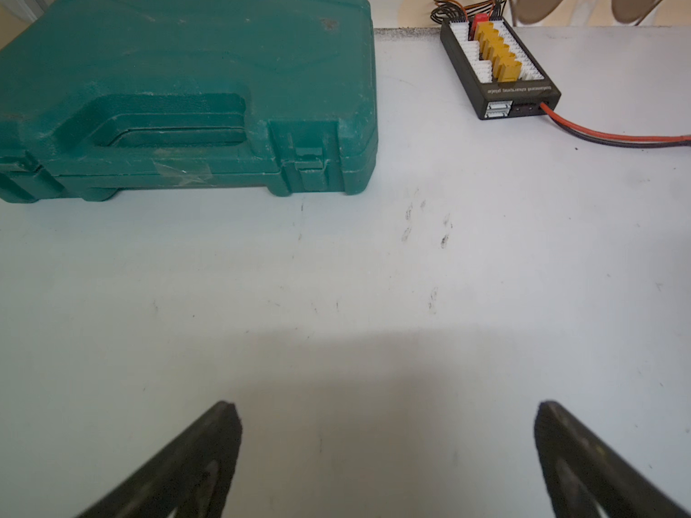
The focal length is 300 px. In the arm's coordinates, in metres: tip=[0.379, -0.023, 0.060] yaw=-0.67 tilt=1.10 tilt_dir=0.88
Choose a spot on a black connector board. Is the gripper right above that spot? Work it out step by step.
Black connector board: at (514, 98)
Where the gripper would land: (383, 435)
Gap right in the picture ~ 0.103 m
Gap up in the picture ~ 0.214 m
Picture right, in the arm's axes = (cos(yaw), sin(yaw)) = (cos(-0.67), sin(-0.67)) = (0.784, -0.621)
Picture up, in the arm's axes = (-sin(yaw), cos(yaw)) = (0.621, 0.784)
Move = gap right * picture right + gap up * picture up = 0.103 * (0.784, -0.621) + 0.214 * (0.621, 0.784) = (0.214, 0.104) m
Goal = tip + move = (0.379, -0.023) + (0.214, 0.104) = (0.593, 0.081) m
Length of the move = sqrt(0.214**2 + 0.104**2) = 0.238 m
Lined up (within 0.02 m)? 0.238 >= 0.02, so no
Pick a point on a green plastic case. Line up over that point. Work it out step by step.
Green plastic case: at (157, 85)
Where the gripper would land: (383, 435)
Gap right in the picture ~ -0.137 m
Gap up in the picture ~ 0.165 m
Picture right, in the arm's axes = (cos(yaw), sin(yaw)) = (cos(-0.67), sin(-0.67)) = (0.784, -0.621)
Picture up, in the arm's axes = (-sin(yaw), cos(yaw)) = (0.621, 0.784)
Move = gap right * picture right + gap up * picture up = -0.137 * (0.784, -0.621) + 0.165 * (0.621, 0.784) = (-0.005, 0.214) m
Goal = tip + move = (0.379, -0.023) + (-0.005, 0.214) = (0.374, 0.191) m
Length of the move = sqrt((-0.005)**2 + 0.214**2) = 0.214 m
Lined up before the move (within 0.02 m)? 0.214 >= 0.02, so no
